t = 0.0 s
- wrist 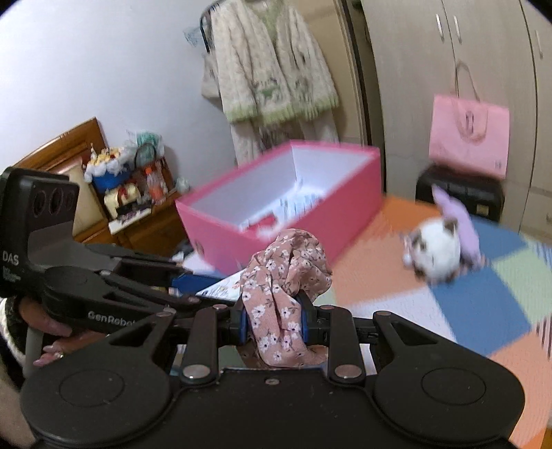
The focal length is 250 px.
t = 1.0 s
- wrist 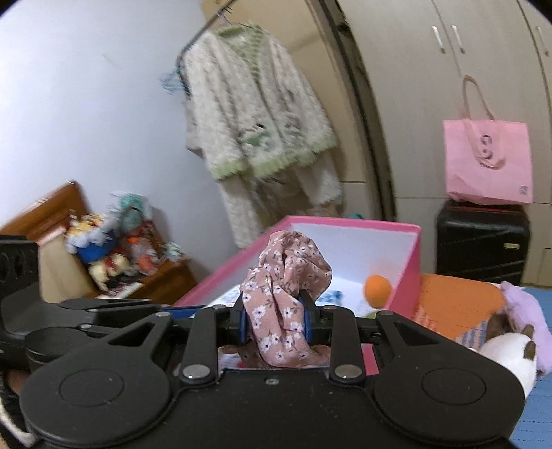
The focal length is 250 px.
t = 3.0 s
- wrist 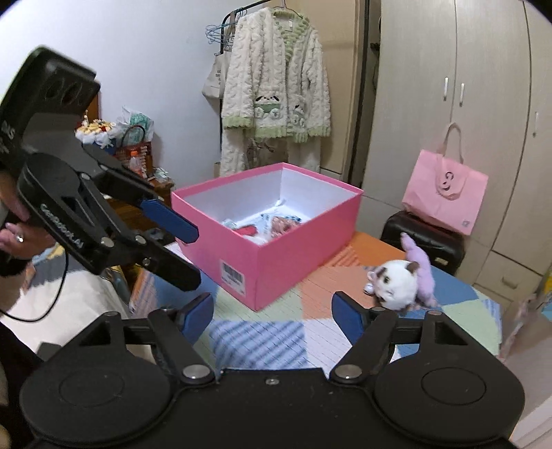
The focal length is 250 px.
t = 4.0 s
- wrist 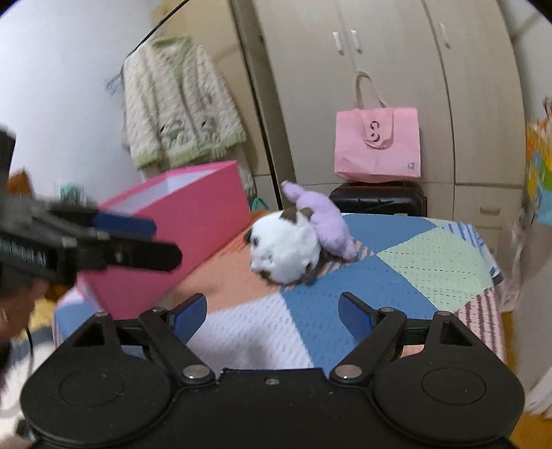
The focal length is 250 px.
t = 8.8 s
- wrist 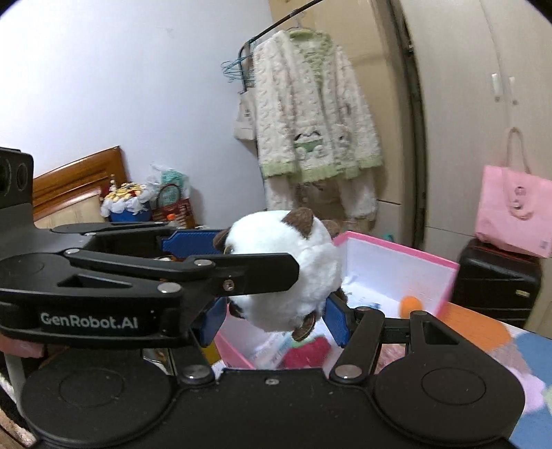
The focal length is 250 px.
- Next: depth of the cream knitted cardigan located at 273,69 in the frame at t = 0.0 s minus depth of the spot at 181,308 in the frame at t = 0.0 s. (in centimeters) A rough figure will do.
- 77 cm
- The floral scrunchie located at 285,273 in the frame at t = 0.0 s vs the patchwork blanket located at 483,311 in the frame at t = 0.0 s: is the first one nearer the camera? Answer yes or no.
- yes
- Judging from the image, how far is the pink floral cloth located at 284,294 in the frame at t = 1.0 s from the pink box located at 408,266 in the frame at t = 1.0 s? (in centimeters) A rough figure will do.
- 17 cm
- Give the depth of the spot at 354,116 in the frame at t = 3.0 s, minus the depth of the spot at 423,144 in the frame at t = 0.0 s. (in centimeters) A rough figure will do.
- 31 cm
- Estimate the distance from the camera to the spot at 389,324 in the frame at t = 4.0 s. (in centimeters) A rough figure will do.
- 9 cm
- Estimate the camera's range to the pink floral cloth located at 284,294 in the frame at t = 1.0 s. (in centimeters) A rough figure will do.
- 11 cm
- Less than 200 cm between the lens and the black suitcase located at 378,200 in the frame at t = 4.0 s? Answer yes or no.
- yes
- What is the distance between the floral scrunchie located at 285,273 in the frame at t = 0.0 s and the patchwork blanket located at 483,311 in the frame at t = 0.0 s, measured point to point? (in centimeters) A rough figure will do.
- 27 cm
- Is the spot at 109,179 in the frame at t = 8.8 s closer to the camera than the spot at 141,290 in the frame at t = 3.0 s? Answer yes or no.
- no
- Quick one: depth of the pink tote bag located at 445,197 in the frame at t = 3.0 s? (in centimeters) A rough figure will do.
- 82 cm
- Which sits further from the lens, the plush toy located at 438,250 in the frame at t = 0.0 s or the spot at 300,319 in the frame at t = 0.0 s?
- the plush toy located at 438,250 in the frame at t = 0.0 s
